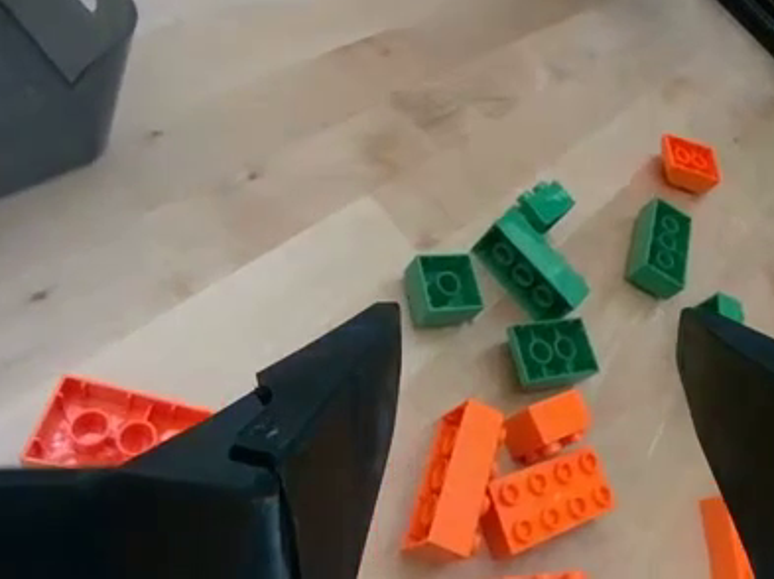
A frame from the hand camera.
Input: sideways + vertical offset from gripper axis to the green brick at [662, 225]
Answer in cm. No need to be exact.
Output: right: 11 cm and down: 9 cm
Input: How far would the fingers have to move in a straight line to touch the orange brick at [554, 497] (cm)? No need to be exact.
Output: 22 cm
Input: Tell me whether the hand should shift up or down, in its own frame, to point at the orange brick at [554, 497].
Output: down
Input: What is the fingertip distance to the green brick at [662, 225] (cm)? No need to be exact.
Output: 35 cm
